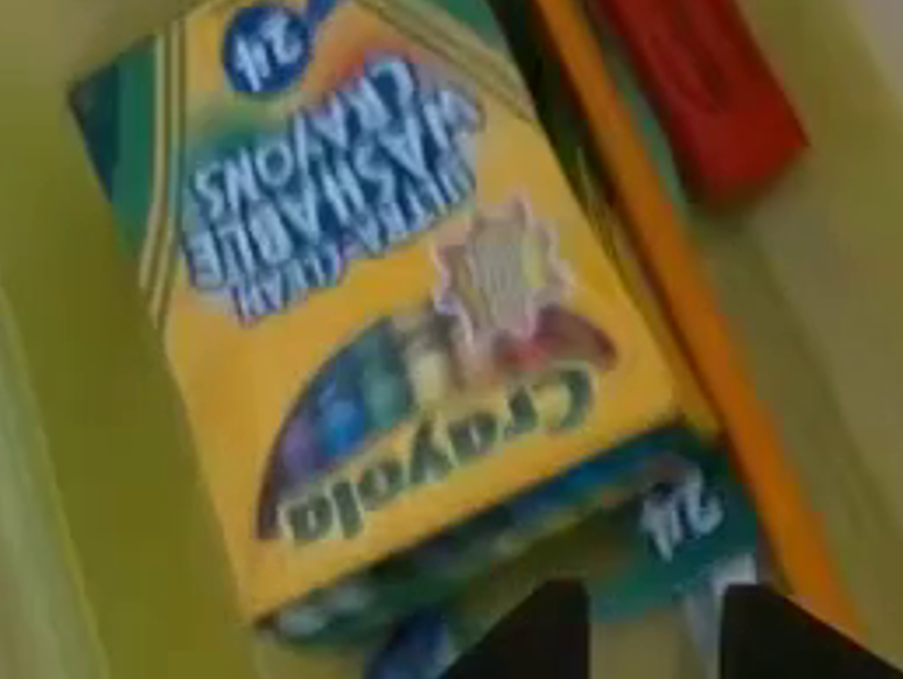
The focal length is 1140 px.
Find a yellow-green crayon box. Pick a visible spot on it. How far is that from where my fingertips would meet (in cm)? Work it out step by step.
Where the fingertips would meet: at (672, 649), depth ≈ 11.0 cm
Yellow-green crayon box: at (407, 341), depth ≈ 16.5 cm
Ahead = object depth - fingertip depth = 16.5 - 11.0 = 5.5 cm
Right of the fingertips ≈ -3.3 cm
Down from the fingertips ≈ -3.5 cm
Distance = √(ahead² + right² + down²) = √(5.5² + (-3.3)² + (-3.5)²) = 7.3 cm
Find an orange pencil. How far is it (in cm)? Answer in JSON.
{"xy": [579, 61], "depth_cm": 16.7}
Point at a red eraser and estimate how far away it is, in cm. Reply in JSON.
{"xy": [726, 113], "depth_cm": 17.9}
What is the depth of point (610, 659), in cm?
18.2
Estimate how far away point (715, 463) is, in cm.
17.0
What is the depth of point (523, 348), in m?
0.159
